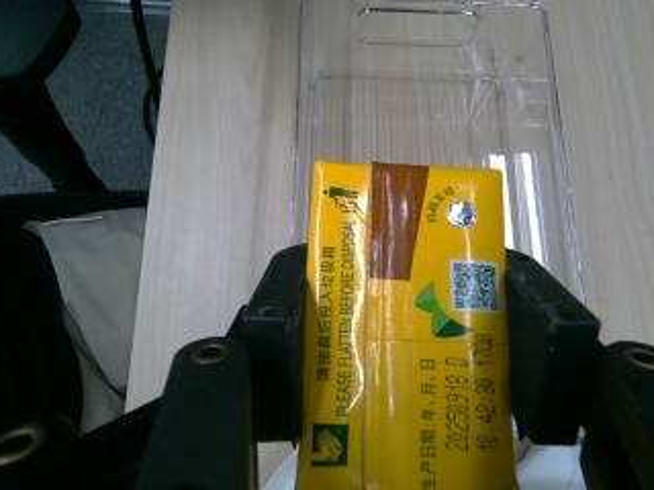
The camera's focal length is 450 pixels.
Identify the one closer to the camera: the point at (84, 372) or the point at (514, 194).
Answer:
It's the point at (514, 194).
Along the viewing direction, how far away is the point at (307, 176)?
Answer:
About 32.9cm from the camera.
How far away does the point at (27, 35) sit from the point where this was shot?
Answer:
Approximately 31.6cm.
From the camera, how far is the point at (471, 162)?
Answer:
Approximately 32.9cm.
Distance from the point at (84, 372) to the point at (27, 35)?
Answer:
26.7cm or so.
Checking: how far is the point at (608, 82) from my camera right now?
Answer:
About 34.7cm.
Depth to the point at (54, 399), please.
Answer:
Its depth is about 36.1cm.
